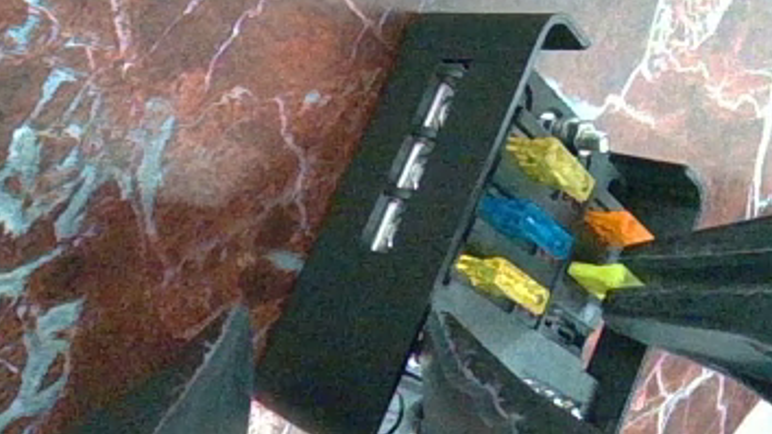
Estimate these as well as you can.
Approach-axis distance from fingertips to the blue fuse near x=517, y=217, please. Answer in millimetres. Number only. 21
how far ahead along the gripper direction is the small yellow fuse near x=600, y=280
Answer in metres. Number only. 0.024
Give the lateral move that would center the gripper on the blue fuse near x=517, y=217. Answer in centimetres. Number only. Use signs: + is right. +4.0
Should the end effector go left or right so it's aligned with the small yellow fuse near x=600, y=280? right
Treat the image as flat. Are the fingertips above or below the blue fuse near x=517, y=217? below
